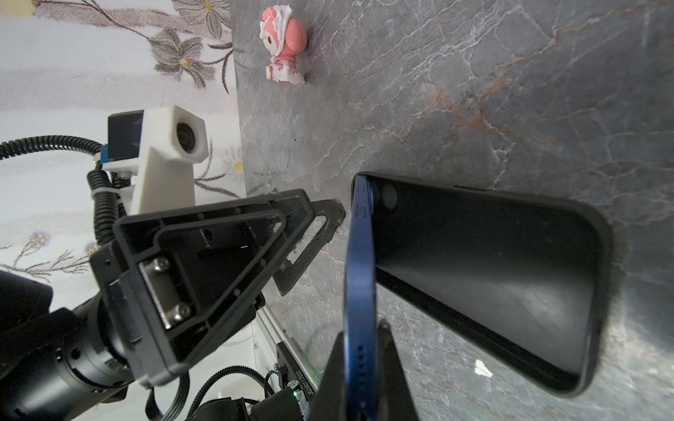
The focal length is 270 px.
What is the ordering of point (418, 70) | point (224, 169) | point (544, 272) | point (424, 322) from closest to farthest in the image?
point (544, 272)
point (418, 70)
point (424, 322)
point (224, 169)

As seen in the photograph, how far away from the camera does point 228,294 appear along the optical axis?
130 millimetres

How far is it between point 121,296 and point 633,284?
0.676ft

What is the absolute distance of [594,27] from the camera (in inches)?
3.17

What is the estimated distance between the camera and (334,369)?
6.8 centimetres

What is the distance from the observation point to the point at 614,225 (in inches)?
3.36

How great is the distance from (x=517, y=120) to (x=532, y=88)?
1.3cm

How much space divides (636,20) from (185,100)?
606 millimetres

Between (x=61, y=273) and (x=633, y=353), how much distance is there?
0.69 meters

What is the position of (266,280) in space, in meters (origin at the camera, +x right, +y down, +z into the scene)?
(-0.033, 0.031, 0.136)

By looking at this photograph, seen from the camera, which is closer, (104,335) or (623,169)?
(623,169)

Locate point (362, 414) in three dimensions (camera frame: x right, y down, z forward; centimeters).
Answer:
(0.6, 4.5, 6.6)

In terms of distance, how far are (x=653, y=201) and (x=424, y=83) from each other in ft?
0.35

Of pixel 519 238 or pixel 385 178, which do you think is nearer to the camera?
pixel 519 238

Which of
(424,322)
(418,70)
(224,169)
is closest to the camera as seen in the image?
(418,70)

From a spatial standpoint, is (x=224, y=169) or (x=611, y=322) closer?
(x=611, y=322)

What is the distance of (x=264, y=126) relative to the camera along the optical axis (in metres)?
0.40

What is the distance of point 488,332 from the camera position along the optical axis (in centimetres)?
13.0

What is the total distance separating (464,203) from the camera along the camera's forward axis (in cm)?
12.9

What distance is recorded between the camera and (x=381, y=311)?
0.700 ft

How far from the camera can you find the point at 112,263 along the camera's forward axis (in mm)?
139

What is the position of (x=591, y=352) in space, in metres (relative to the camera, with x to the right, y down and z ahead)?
(0.096, 0.050, 0.095)

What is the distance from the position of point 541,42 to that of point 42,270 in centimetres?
68.7
